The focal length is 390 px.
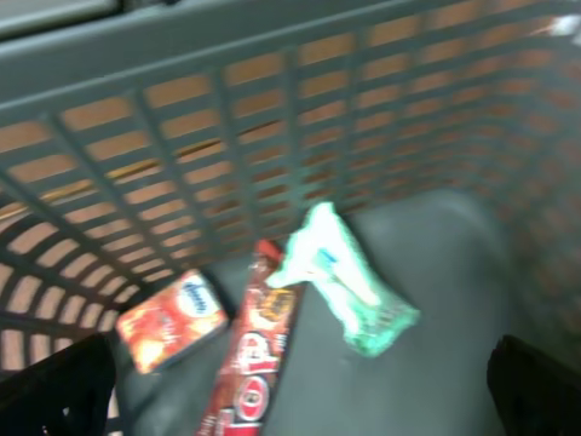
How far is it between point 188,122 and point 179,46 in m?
0.044

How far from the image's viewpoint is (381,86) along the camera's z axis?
0.737ft

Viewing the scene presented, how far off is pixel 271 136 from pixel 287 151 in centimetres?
2.1

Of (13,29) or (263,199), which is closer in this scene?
(13,29)

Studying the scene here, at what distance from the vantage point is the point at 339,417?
0.311 metres

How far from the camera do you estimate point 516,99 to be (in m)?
0.274

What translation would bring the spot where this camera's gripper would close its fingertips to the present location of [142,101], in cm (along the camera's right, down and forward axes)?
(-6.8, -8.6, 8.3)

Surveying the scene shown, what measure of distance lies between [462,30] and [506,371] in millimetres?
187

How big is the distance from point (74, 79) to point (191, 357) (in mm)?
246

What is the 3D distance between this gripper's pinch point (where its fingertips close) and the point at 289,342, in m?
0.250

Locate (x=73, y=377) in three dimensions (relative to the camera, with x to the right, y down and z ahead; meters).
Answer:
(-0.046, 0.033, 0.083)

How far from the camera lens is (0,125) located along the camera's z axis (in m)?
0.163

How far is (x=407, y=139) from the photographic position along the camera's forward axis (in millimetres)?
285

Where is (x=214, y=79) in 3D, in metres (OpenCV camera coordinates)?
(-0.035, -0.064, 0.181)

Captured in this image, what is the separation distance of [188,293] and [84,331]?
0.258 feet

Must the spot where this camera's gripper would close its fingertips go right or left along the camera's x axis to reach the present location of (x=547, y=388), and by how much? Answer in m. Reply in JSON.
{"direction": "right", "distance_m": 0.047}

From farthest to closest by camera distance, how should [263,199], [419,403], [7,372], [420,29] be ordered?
1. [419,403]
2. [263,199]
3. [7,372]
4. [420,29]

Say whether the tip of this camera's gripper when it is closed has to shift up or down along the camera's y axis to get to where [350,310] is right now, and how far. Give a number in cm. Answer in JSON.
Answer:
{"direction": "down", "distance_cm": 4.0}

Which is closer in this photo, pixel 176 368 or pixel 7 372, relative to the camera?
pixel 7 372

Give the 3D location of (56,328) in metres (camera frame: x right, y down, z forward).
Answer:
(-0.155, 0.073, 0.262)

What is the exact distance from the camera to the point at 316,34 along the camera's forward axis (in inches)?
7.03

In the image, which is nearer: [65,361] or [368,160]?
[65,361]

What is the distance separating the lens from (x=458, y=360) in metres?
0.325

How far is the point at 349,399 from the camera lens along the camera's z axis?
31.6 centimetres

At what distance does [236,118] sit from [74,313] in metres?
0.188

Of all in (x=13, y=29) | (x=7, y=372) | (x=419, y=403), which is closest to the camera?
(x=13, y=29)

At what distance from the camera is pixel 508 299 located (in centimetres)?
34.2
